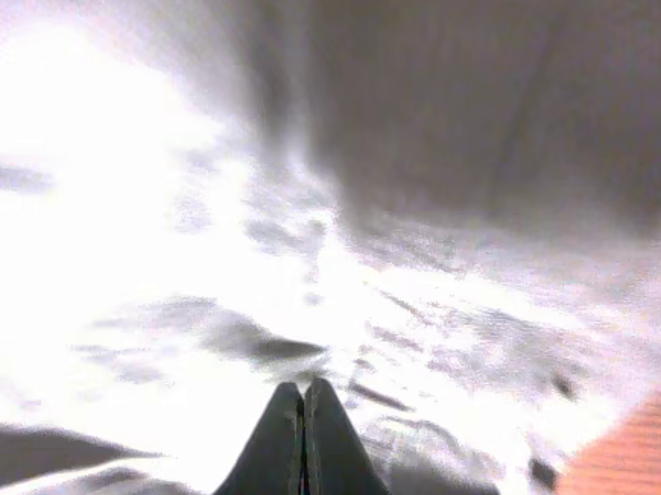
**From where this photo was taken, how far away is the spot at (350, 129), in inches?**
approximately 4.5 inches

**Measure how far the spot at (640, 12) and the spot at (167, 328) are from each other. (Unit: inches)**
approximately 5.3 inches

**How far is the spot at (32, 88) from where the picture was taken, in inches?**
approximately 4.4 inches

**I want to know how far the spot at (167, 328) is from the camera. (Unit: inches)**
approximately 5.6 inches

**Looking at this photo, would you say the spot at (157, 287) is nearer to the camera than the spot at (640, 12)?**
nope

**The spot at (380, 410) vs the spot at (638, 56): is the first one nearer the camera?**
nope

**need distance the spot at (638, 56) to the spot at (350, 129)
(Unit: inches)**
approximately 2.4 inches

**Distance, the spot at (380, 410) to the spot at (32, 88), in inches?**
approximately 5.0 inches

